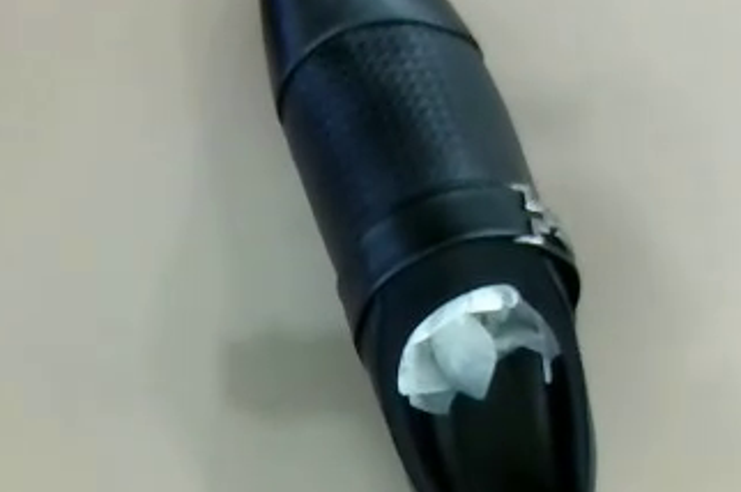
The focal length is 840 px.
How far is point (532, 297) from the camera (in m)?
0.260
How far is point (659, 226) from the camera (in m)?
0.335
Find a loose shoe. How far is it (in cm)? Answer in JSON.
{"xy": [431, 254], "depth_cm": 26.5}
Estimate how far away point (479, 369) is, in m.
0.304
